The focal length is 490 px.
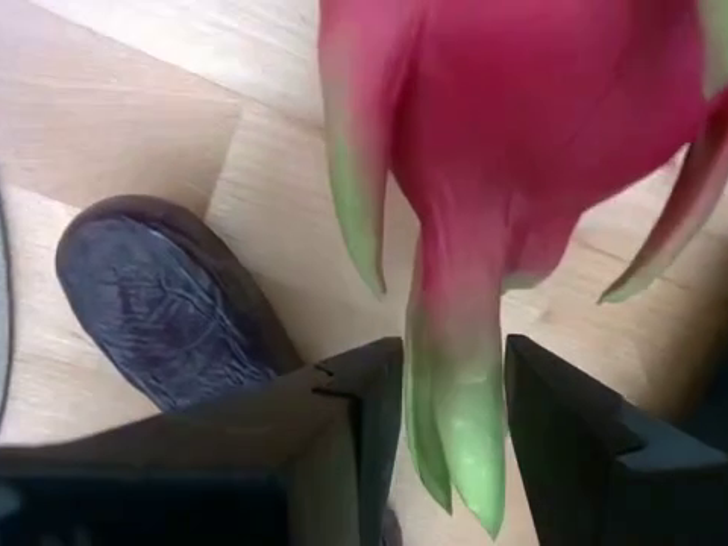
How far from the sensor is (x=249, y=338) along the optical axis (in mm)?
137

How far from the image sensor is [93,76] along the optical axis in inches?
5.35

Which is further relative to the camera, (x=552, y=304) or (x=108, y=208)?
(x=552, y=304)

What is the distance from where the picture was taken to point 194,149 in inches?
5.56

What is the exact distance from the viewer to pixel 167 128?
0.459ft

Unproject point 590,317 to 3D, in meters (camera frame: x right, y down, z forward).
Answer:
(0.079, 0.016, 0.163)

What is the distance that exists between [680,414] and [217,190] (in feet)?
0.586

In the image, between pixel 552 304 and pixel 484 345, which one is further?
pixel 552 304

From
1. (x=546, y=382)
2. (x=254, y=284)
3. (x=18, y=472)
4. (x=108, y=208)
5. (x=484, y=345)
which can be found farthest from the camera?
(x=254, y=284)

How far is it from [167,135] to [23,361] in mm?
82

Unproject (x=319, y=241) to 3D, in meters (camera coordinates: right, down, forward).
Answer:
(-0.013, -0.009, 0.150)

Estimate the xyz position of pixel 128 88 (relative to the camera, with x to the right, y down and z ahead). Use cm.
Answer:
(-6.3, -5.0, 13.7)

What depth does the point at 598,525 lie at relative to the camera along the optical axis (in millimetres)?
60

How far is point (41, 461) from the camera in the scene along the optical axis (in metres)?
0.037

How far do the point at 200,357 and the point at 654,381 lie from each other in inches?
6.12

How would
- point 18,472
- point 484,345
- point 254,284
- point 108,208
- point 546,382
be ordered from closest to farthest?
point 18,472 → point 546,382 → point 484,345 → point 108,208 → point 254,284

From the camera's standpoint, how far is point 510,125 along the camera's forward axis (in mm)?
103

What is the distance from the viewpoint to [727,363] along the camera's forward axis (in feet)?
0.504

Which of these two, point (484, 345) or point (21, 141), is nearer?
point (484, 345)

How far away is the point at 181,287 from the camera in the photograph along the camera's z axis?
0.432 ft

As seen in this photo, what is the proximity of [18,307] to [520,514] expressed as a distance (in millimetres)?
186

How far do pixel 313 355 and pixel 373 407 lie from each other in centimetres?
9.0

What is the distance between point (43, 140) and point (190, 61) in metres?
0.045
